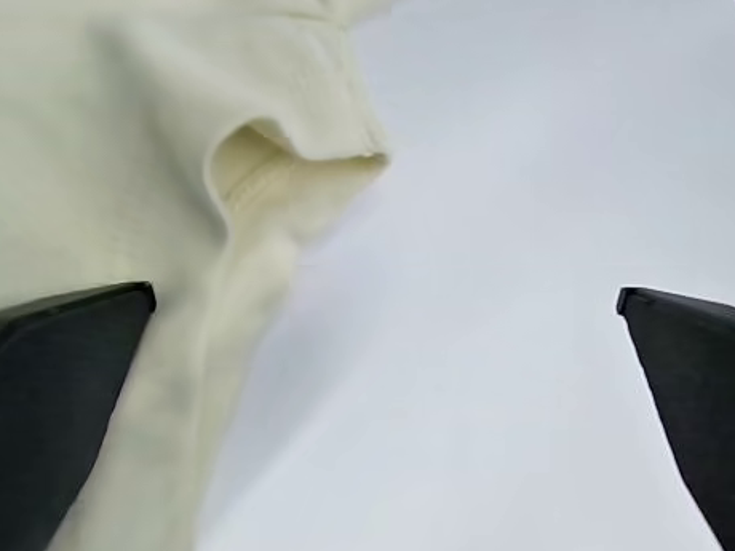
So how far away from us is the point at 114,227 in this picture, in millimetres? about 99mm
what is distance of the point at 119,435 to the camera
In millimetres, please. about 88mm
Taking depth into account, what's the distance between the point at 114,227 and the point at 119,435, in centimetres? about 4.0cm
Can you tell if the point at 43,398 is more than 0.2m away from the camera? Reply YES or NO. NO
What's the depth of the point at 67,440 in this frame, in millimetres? about 78mm
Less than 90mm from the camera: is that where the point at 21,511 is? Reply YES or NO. YES
